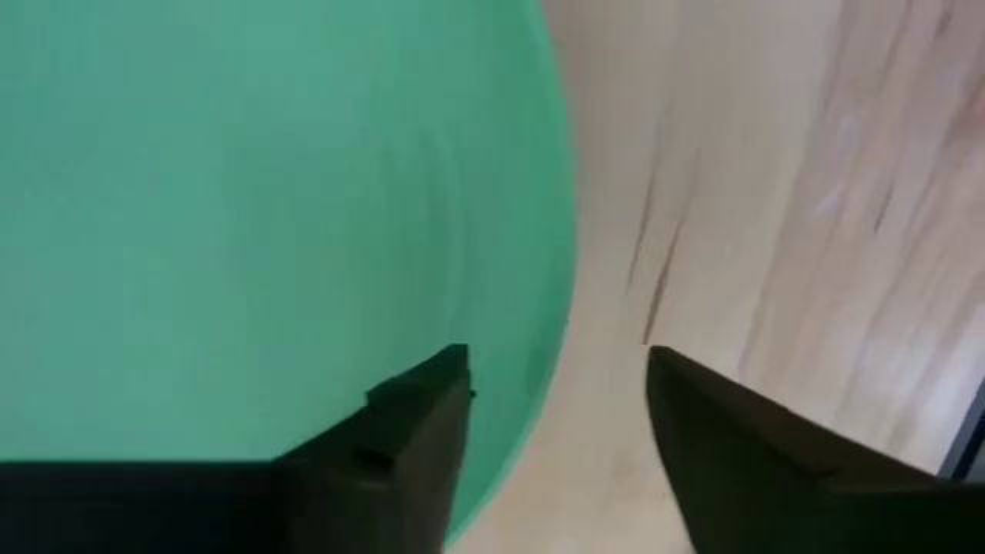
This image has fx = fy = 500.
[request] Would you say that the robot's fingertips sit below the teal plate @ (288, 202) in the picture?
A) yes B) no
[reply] A
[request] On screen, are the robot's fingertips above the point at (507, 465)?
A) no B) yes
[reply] B
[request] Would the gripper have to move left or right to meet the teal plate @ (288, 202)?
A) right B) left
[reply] B
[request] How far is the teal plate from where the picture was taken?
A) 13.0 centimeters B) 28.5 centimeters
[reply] A
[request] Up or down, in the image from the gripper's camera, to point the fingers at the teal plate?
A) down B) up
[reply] B
